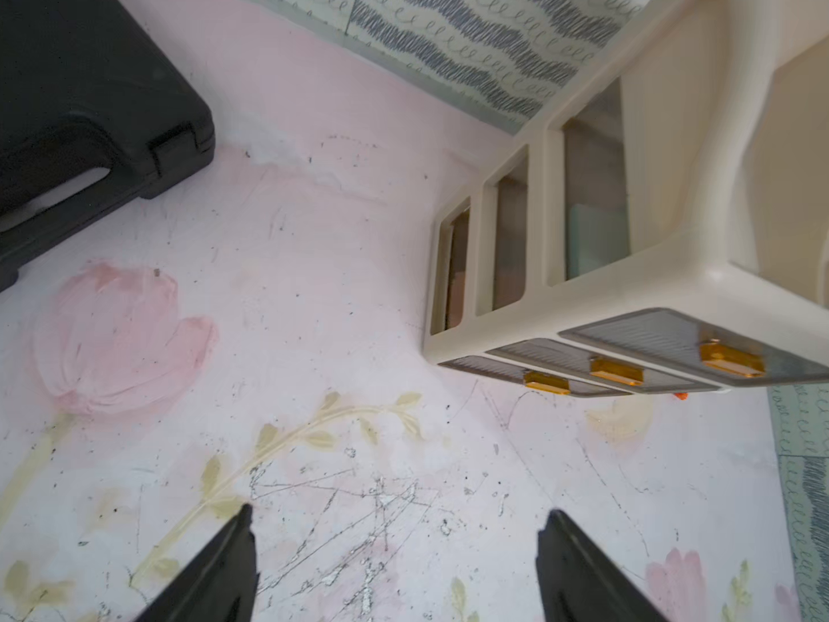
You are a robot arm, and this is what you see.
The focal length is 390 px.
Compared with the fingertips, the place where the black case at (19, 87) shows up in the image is higher.
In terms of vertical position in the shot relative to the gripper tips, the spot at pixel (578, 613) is further down.
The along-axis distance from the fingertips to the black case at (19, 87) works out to 0.206 m.
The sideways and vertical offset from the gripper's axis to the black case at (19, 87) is 0.231 m to the left and 0.100 m up.
